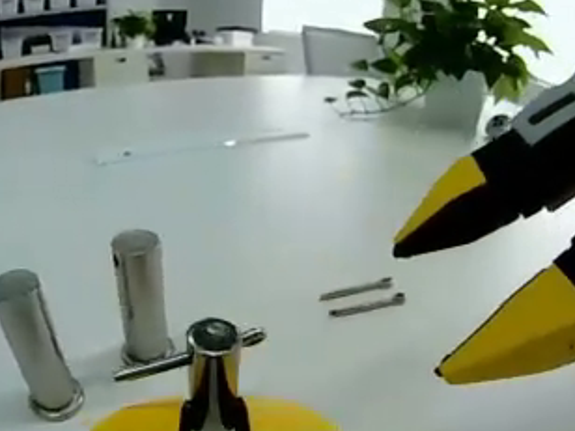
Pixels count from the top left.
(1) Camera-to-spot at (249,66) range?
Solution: Approximately 318.5 cm.
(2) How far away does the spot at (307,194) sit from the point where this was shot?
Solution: Approximately 36.5 cm.
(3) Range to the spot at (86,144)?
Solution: Approximately 45.2 cm.
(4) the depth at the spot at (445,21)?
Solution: Approximately 67.2 cm.
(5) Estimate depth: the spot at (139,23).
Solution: Approximately 285.1 cm.
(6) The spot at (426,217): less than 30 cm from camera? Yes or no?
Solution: Yes.
